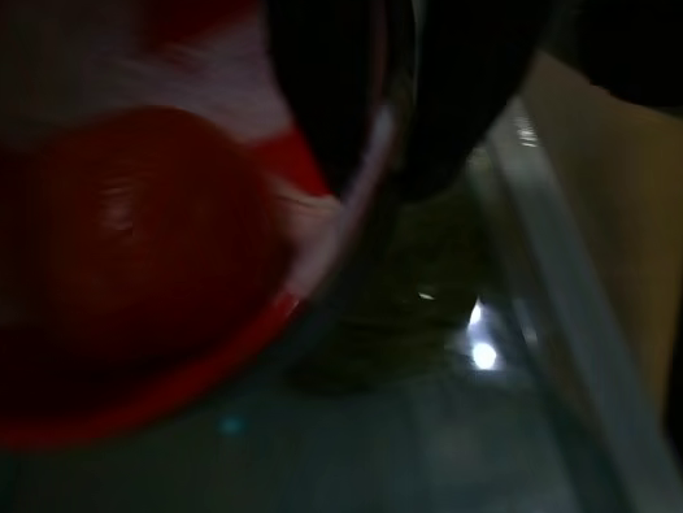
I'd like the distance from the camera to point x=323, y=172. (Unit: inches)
3.2
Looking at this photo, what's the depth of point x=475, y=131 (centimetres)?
7.3
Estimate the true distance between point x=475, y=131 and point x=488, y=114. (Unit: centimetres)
0.3
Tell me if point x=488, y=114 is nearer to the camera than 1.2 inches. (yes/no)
No
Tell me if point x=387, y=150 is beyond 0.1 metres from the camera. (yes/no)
No
